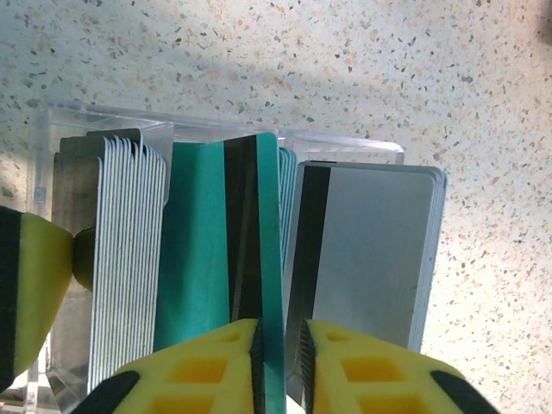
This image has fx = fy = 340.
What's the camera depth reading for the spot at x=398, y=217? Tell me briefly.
Close to 8.8 cm.
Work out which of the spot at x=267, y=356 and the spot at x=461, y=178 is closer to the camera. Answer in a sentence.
I'd say the spot at x=267, y=356.
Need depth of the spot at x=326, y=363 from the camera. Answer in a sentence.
It's about 6.6 cm away.
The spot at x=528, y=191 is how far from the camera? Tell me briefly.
Around 20.0 cm.
